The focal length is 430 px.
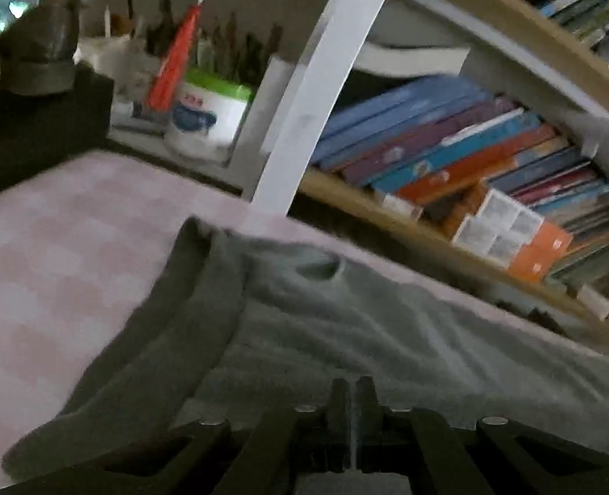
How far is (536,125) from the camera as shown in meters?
0.49

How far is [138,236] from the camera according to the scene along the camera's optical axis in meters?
0.30

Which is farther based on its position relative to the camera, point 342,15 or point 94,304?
point 342,15

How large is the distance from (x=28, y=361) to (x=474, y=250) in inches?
18.24

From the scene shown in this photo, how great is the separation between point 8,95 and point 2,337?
248 mm

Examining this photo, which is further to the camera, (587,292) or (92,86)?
(587,292)

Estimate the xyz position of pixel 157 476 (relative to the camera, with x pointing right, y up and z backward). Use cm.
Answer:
(-2.7, -3.9, -6.6)

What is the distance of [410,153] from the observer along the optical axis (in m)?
0.51

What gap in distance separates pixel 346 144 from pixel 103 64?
31.9cm

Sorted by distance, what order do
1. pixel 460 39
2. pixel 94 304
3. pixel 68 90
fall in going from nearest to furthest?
pixel 94 304 < pixel 68 90 < pixel 460 39

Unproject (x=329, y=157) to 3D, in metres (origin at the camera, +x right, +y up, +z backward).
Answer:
(0.029, 0.108, -0.514)

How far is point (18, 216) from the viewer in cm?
25.0

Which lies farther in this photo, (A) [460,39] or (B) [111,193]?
(A) [460,39]

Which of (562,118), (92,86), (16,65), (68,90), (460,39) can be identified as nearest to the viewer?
(16,65)

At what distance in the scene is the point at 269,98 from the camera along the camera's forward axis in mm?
477

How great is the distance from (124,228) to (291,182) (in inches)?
7.54

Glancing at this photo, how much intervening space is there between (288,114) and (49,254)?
0.26 m

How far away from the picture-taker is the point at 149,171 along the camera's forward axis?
417 mm

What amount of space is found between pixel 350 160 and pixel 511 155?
0.21m

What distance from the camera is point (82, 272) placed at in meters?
0.23

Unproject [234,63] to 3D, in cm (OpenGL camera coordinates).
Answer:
(-10.3, 25.9, -57.1)

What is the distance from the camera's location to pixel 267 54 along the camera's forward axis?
1.919 feet

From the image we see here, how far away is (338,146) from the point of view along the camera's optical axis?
50.9 centimetres
